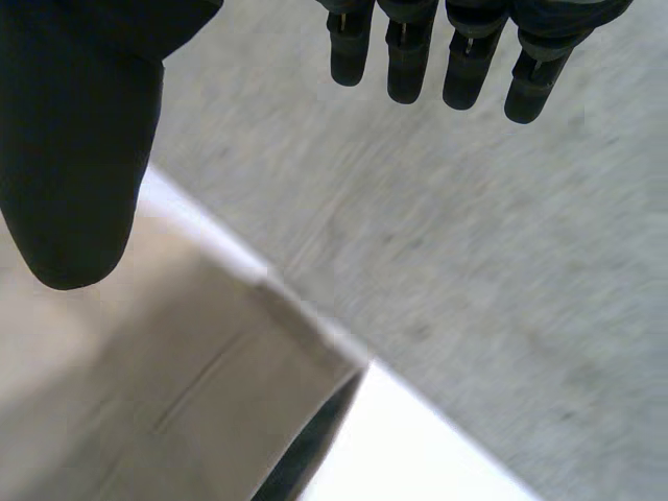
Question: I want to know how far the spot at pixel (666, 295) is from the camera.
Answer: 466 millimeters.

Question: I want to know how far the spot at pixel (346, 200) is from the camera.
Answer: 606 millimeters.

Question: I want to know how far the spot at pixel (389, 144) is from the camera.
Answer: 580 millimeters.

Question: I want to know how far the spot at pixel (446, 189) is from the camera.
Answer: 553 millimeters.

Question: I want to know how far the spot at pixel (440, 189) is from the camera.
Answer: 556 millimeters.

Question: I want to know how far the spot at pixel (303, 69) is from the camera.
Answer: 626 millimeters.

